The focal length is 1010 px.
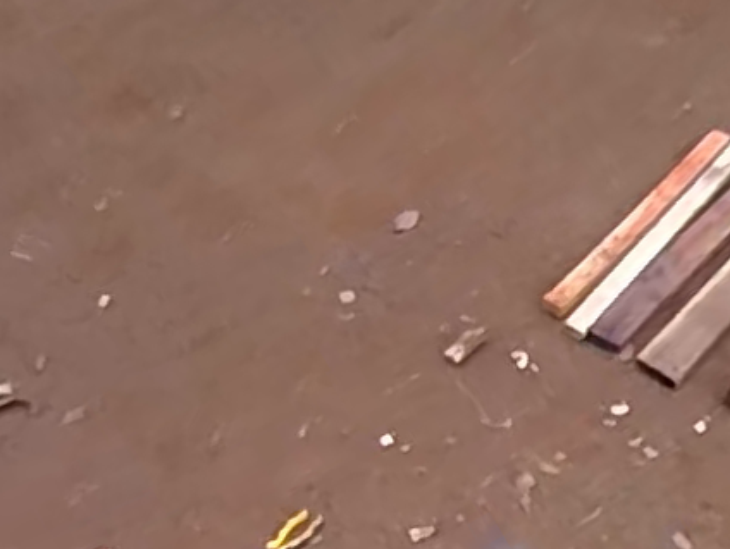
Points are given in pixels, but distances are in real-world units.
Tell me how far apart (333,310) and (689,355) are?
2.513ft

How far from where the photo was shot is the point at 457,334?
212.7 cm

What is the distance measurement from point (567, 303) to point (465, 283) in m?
0.231

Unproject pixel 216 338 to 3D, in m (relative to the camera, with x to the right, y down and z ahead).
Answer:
(-0.330, 0.142, 2.250)

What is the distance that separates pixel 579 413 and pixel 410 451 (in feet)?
1.165

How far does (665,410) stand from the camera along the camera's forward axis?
1952 mm

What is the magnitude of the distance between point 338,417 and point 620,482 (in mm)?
566

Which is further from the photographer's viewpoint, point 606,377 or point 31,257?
point 31,257

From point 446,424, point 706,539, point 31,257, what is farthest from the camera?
point 31,257

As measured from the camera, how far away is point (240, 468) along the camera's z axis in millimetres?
1986

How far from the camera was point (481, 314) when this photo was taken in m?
2.172

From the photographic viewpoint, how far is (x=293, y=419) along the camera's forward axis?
6.738 ft

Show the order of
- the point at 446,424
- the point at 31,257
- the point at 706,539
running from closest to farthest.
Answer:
the point at 706,539 < the point at 446,424 < the point at 31,257

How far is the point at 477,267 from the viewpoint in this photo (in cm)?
225.8

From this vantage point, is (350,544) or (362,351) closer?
(350,544)

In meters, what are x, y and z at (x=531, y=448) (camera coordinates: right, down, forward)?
(0.321, 0.336, 1.922)

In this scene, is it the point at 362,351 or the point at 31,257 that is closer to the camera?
the point at 362,351

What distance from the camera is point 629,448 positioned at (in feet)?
6.259

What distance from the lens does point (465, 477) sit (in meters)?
1.876

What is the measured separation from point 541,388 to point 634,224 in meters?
0.518

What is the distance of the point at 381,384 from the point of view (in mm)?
2050

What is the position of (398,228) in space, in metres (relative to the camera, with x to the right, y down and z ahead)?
(0.080, -0.109, 2.396)

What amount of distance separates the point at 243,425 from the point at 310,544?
1.194ft
